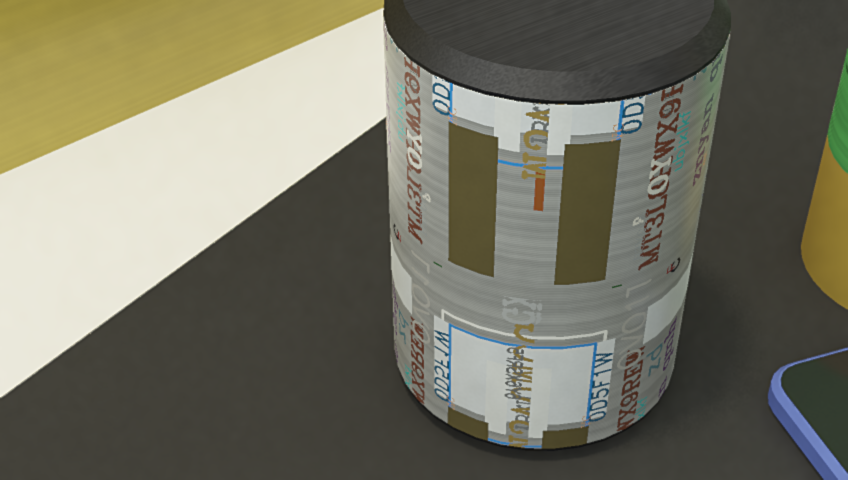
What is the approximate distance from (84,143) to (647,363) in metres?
0.210

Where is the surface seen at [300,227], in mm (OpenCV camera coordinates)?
(-37, -4, 377)

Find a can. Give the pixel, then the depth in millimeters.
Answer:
(546,205), 254 millimeters

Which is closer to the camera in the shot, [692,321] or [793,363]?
[793,363]

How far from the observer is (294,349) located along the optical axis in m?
0.337

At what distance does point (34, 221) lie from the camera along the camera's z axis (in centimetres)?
37.9

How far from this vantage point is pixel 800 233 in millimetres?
372

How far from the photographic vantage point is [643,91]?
0.240 m

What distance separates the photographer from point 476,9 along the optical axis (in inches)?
10.12

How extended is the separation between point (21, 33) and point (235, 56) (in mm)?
83

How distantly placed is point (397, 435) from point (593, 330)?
63mm

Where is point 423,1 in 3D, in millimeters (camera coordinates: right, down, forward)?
(0, -50, 260)

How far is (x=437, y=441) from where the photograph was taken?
0.311 m

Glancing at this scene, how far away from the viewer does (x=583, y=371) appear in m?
0.287

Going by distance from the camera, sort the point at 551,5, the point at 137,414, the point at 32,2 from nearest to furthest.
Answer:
the point at 551,5 < the point at 137,414 < the point at 32,2

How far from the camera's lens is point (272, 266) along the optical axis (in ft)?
1.191

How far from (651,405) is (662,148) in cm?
8.5

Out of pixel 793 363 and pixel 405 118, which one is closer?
pixel 405 118
